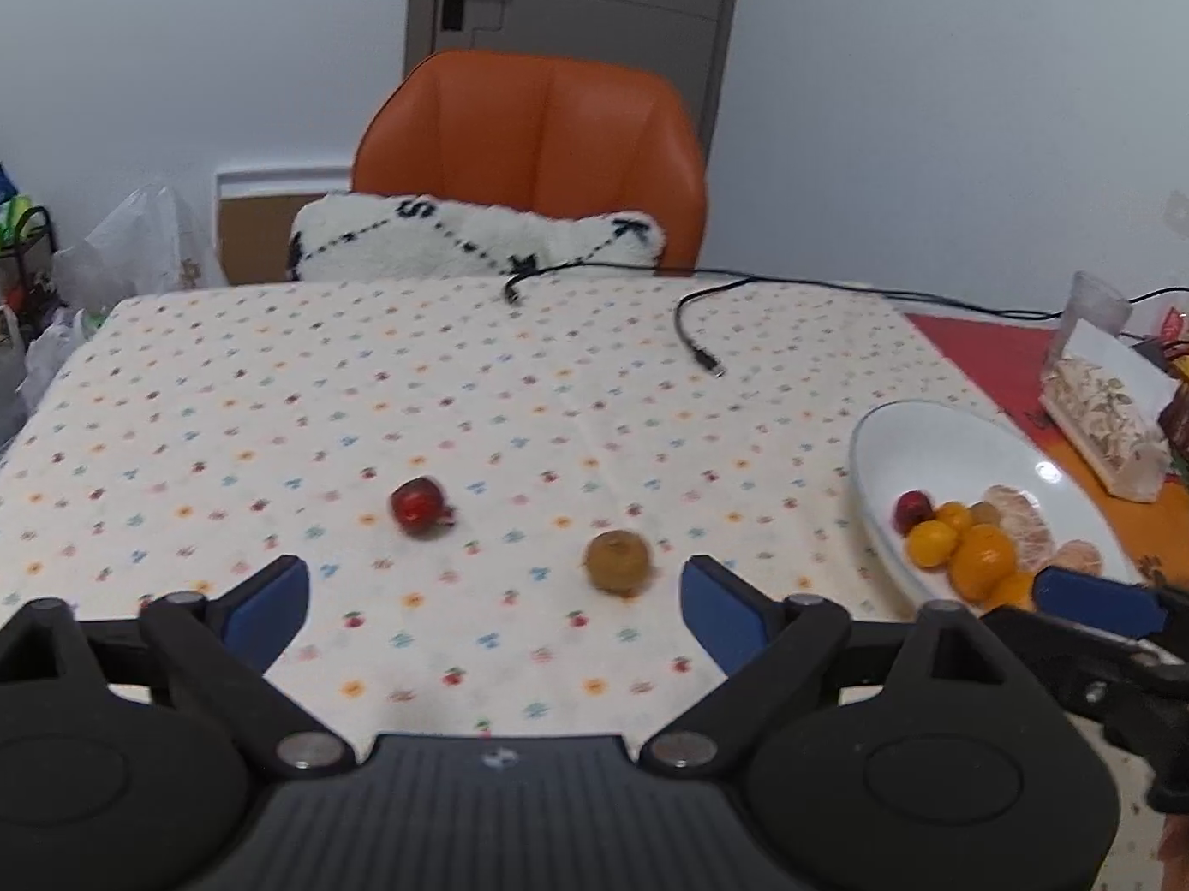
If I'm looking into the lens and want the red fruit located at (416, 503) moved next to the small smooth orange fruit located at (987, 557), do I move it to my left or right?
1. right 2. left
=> 2.
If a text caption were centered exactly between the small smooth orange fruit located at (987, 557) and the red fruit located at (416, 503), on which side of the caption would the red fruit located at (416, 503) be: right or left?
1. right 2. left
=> 2.
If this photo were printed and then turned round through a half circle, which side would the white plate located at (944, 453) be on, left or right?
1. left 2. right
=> 1.
